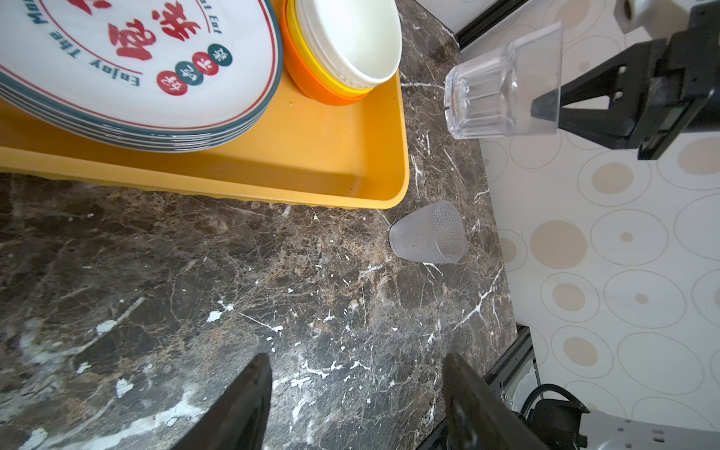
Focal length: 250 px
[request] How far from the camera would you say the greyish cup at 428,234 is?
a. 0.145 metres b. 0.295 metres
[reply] b. 0.295 metres
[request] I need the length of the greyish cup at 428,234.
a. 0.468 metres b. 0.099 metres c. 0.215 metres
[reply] b. 0.099 metres
